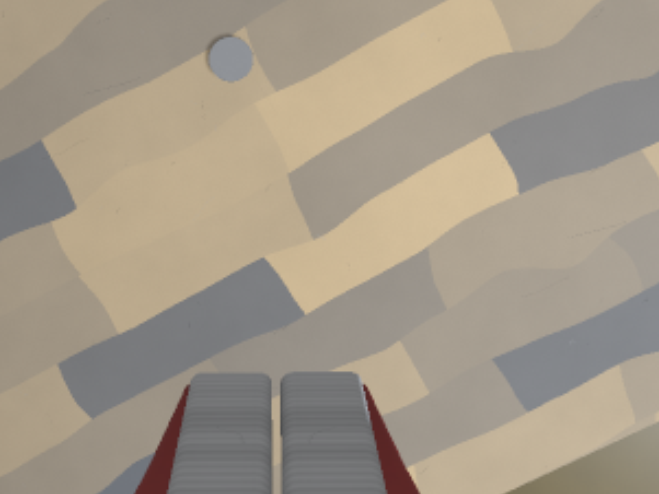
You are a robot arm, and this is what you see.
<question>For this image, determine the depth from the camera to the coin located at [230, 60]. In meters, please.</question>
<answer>Roughly 0.361 meters from the viewpoint.</answer>
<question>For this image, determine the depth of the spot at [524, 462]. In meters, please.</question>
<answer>Roughly 0.427 meters from the viewpoint.</answer>
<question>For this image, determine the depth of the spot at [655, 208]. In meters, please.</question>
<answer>Roughly 0.396 meters from the viewpoint.</answer>
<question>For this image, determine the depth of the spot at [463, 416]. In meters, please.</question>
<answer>Roughly 0.418 meters from the viewpoint.</answer>
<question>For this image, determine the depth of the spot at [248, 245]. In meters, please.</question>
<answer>Roughly 0.387 meters from the viewpoint.</answer>
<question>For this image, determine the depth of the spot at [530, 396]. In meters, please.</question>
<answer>Roughly 0.418 meters from the viewpoint.</answer>
